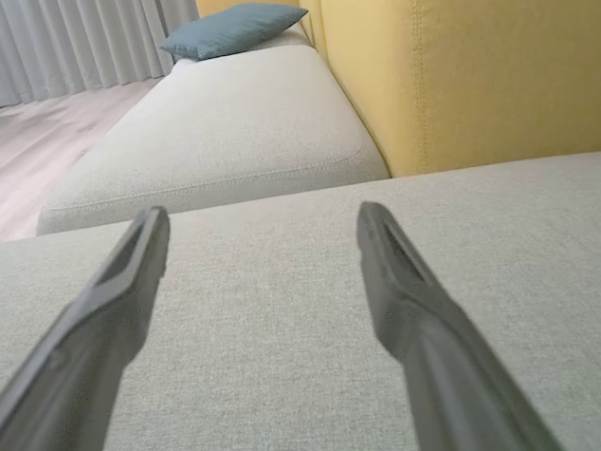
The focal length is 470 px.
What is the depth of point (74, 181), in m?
0.76
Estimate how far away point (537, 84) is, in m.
0.55
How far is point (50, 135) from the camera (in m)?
2.68
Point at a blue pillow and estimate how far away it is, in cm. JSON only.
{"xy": [224, 33], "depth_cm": 171.5}
